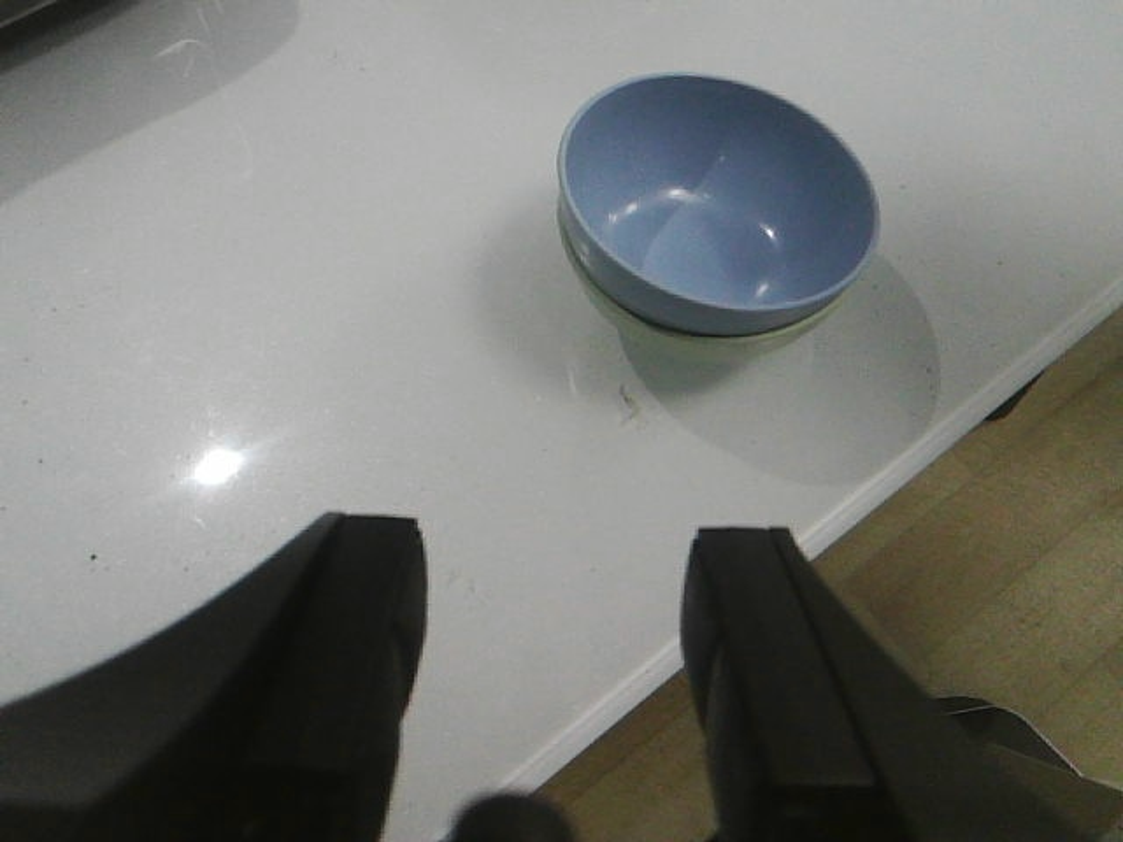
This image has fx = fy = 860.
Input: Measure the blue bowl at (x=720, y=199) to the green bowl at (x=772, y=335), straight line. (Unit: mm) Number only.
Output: 103
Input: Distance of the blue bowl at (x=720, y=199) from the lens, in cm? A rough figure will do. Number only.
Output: 41
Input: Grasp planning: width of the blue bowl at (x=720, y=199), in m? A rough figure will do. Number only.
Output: 0.13
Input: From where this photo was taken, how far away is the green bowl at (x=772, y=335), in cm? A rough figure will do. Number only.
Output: 33
